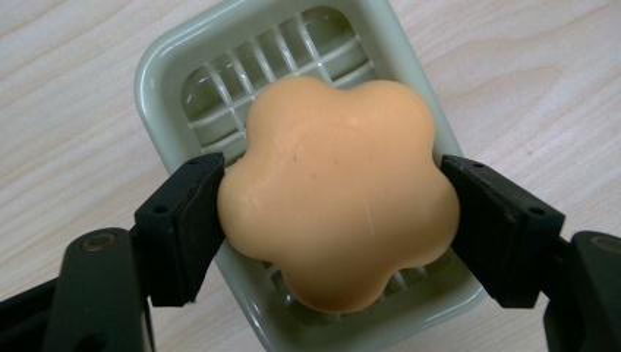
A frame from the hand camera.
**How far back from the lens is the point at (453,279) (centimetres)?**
Looking through the camera, the point at (453,279) is about 10.5 centimetres away.

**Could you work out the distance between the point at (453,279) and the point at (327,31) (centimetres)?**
As the crow flies, the point at (453,279) to the point at (327,31) is 9.4 centimetres.

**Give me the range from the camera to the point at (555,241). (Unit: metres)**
The distance between the lens and the point at (555,241) is 0.069 metres.

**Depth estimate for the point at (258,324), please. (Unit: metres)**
The range from the camera to the point at (258,324) is 0.104 metres.

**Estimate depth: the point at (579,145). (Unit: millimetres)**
The distance from the camera to the point at (579,145) is 126 millimetres.

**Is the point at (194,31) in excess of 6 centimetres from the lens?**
Yes.

